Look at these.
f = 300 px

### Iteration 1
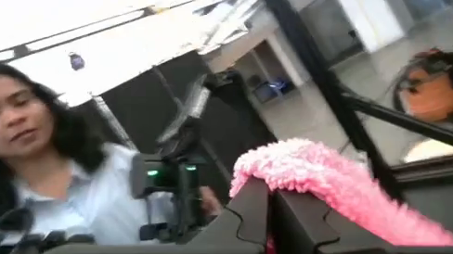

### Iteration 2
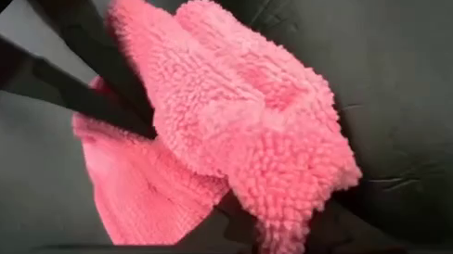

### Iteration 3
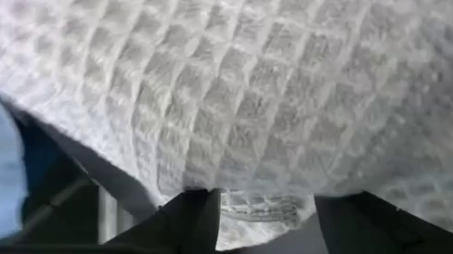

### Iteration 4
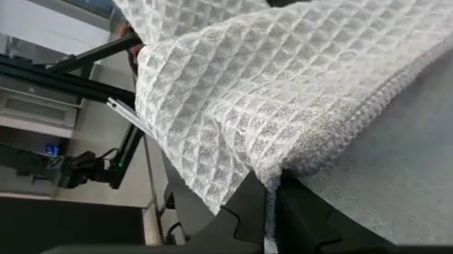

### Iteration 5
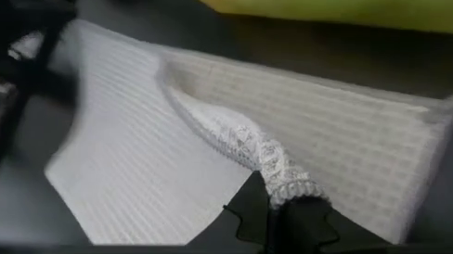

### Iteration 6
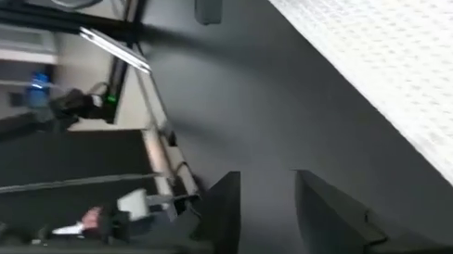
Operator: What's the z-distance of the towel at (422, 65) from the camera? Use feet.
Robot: 0.6
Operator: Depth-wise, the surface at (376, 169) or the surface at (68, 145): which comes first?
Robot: surface at (376, 169)
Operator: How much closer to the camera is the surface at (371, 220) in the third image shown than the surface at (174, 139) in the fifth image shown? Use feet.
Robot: 0.6
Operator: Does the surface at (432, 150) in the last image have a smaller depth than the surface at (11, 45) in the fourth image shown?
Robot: yes
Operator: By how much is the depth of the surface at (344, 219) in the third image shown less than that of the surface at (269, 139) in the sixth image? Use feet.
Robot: 0.8
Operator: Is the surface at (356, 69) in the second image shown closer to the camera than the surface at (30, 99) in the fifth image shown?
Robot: yes
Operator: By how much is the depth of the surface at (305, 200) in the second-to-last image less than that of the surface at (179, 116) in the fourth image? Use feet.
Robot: 0.2
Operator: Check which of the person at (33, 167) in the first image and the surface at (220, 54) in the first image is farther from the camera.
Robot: surface at (220, 54) in the first image
